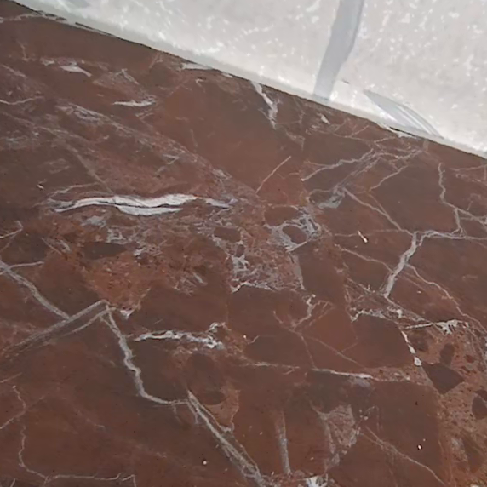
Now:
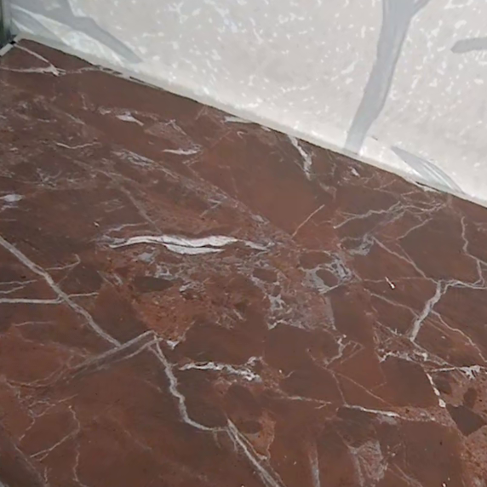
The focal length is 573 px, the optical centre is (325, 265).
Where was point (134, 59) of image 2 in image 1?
[81, 3]
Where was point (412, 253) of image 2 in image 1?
[386, 204]
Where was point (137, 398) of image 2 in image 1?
[88, 373]
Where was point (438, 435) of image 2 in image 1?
[413, 395]
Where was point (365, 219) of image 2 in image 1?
[336, 169]
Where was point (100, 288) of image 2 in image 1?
[46, 256]
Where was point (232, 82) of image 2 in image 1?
[188, 25]
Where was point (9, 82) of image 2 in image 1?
out of view
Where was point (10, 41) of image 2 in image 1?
out of view
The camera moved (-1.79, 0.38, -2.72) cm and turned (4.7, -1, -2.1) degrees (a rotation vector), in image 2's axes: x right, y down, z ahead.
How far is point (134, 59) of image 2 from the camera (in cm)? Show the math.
Match in image 1: (81, 3)
Lens distortion: small, but non-square pixels can throw off triangulation
Estimated depth ≈ 60.6 cm
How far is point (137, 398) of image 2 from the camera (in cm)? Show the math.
Match in image 1: (88, 373)
Lens distortion: small, but non-square pixels can throw off triangulation
Estimated depth ≈ 36.2 cm
